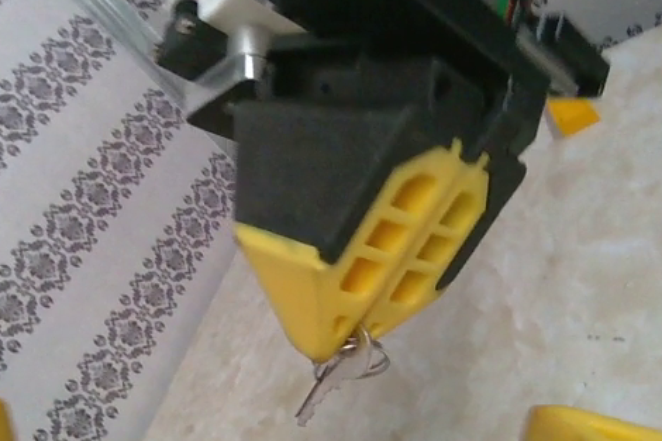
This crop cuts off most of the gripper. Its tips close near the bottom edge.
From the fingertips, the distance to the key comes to 5 cm.
